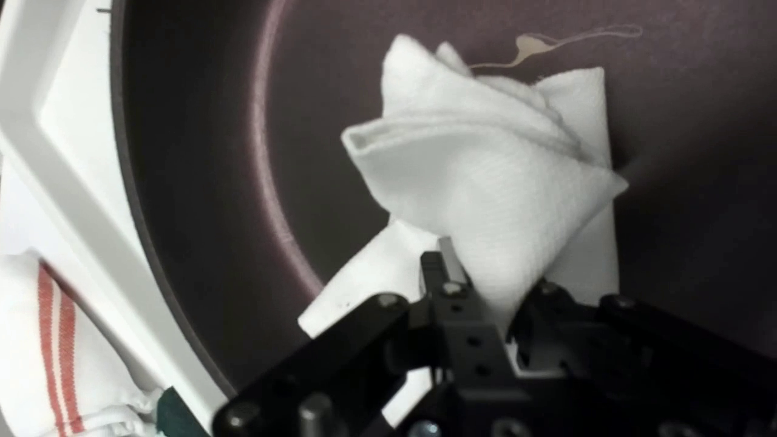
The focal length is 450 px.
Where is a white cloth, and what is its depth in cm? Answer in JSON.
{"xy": [481, 155], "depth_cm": 13.7}
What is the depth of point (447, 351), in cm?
9.4
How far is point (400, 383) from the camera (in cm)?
12.2
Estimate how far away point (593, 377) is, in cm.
8.6
